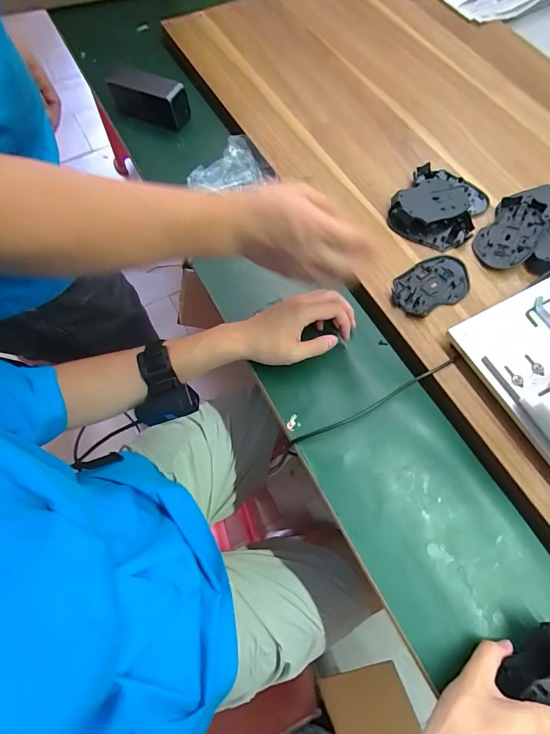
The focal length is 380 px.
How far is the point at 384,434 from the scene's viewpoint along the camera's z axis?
0.444 m

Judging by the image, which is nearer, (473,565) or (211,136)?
(473,565)

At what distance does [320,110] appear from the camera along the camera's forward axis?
2.223ft

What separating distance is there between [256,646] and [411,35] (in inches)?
40.44

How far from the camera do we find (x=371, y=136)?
2.149 feet

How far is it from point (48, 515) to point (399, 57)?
917mm

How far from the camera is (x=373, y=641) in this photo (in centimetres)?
94.9

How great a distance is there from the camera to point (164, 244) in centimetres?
35.0

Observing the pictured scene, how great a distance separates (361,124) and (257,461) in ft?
1.985

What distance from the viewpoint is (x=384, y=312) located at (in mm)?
490

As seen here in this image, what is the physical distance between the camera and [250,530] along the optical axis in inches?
35.82

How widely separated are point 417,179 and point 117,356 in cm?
49.7

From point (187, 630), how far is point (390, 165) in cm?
73.4

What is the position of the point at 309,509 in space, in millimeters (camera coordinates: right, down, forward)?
(104, 427, 1114)

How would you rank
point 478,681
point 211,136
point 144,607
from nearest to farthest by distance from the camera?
point 478,681, point 144,607, point 211,136

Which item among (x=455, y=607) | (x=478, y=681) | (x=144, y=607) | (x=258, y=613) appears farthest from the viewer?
(x=258, y=613)

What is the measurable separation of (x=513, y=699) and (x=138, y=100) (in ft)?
2.991

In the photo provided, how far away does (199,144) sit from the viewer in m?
0.664

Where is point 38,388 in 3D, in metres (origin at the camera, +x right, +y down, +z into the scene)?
(-0.257, 0.024, 0.428)

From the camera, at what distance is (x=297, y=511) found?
1.111m

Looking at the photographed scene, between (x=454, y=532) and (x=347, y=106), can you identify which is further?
(x=347, y=106)

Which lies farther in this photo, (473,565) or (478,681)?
(473,565)

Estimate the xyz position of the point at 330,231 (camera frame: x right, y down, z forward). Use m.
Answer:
(0.053, -0.127, 0.363)
